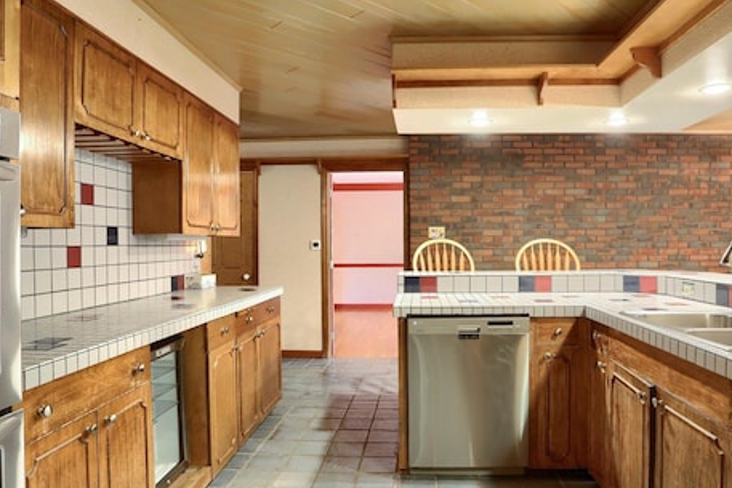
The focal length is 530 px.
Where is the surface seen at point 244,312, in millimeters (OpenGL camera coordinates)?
(-660, -379, -2900)

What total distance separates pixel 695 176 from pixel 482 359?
12.9 feet

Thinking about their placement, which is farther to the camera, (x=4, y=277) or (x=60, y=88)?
(x=60, y=88)

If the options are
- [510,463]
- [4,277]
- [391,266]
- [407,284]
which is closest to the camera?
[4,277]

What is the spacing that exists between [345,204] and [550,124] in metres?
5.97

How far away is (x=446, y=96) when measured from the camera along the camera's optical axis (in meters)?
3.27

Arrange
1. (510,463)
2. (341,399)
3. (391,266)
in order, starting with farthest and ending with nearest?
1. (391,266)
2. (341,399)
3. (510,463)

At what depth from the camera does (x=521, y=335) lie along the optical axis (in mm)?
2414

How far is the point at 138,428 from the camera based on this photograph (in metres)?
1.79

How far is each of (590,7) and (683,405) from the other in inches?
76.6

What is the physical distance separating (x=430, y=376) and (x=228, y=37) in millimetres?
2121

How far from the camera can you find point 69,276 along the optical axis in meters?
2.32

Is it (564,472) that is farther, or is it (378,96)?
(378,96)

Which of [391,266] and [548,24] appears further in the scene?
[391,266]

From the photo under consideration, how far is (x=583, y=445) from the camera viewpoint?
2.43 m

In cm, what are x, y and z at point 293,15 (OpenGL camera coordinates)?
(-35, 113, -267)

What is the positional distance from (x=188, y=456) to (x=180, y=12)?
2.13m

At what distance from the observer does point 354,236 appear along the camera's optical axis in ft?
31.2

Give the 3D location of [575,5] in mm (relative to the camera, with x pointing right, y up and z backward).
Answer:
(1018, 1151, -2534)

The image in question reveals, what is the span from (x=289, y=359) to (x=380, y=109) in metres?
2.68

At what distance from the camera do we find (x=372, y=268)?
9488mm

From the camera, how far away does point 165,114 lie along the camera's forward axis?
269 cm

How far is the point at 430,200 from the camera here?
17.0ft
